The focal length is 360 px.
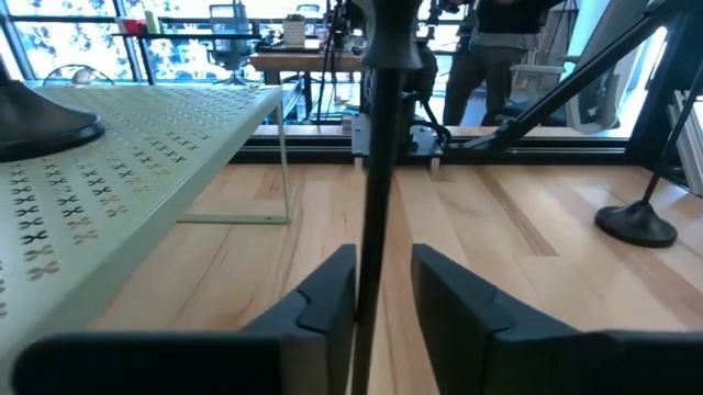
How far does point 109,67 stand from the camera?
3.861 m

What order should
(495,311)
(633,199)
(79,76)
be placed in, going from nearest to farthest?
(495,311), (633,199), (79,76)

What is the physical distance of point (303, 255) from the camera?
1.114 feet

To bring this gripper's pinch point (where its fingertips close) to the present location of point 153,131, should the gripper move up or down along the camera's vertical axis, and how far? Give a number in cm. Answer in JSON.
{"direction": "up", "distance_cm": 6.1}

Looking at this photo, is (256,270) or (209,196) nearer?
(256,270)

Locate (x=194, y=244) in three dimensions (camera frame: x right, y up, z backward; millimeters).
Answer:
(-159, -43, -354)

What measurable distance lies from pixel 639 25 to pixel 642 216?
26.0 cm

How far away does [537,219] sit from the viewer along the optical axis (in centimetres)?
39.5

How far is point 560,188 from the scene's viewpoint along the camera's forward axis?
470mm

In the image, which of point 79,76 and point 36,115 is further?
point 79,76

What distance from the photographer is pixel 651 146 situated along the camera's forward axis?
512mm

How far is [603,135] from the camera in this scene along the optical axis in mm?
586

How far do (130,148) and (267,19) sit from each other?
405.0 centimetres

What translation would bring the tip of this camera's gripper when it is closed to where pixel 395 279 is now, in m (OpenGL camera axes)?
(0.026, -0.049, -0.199)

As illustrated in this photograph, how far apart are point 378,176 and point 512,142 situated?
502 mm

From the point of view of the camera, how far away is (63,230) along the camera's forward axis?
0.114 m

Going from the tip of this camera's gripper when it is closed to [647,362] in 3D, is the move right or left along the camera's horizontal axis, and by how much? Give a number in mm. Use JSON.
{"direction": "right", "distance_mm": 19}

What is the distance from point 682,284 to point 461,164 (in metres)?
0.296

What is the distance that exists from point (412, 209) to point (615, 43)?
34.8cm

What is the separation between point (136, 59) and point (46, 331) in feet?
15.242

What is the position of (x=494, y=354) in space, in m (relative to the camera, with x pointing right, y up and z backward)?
(0.023, -0.025, -0.057)

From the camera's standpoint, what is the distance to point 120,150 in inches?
7.08

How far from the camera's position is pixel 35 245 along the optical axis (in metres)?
0.107

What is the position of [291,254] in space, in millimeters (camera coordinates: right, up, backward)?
(-60, -51, -341)

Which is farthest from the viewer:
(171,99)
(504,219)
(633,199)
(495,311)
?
(633,199)

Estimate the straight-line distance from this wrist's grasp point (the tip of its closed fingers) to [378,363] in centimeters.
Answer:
15.2

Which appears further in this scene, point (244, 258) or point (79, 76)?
point (79, 76)
